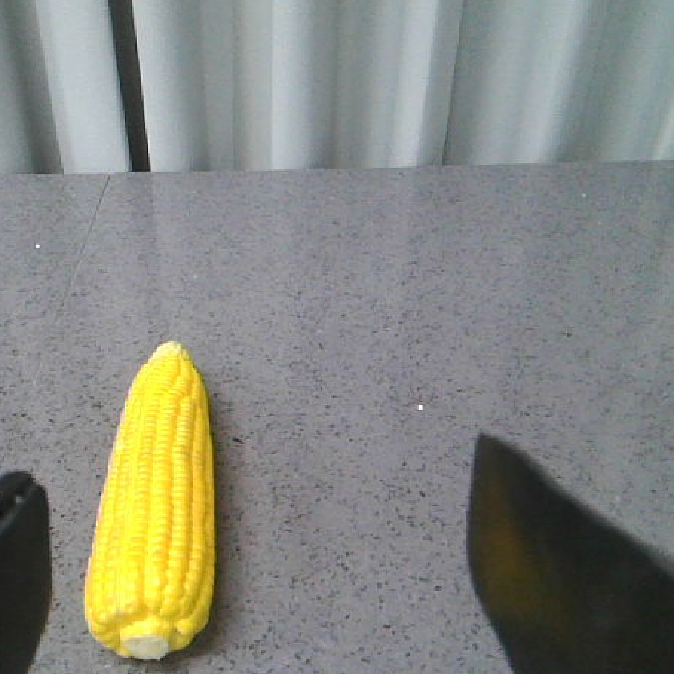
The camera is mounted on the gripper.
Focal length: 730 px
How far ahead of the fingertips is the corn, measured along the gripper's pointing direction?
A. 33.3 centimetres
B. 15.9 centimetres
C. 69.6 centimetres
B. 15.9 centimetres

